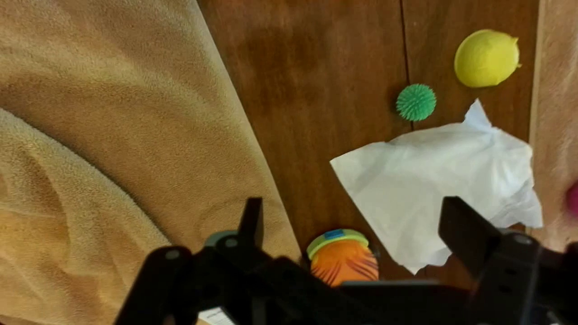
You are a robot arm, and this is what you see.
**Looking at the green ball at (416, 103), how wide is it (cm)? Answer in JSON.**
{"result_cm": 4.1}

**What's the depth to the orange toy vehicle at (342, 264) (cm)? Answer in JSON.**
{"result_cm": 36.3}

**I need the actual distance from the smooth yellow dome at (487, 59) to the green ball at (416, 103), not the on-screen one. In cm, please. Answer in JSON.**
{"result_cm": 8.3}

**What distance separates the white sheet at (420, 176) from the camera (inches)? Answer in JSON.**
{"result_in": 14.8}

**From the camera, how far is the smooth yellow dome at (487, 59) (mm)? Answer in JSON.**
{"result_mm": 337}

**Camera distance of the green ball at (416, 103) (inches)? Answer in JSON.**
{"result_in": 13.5}

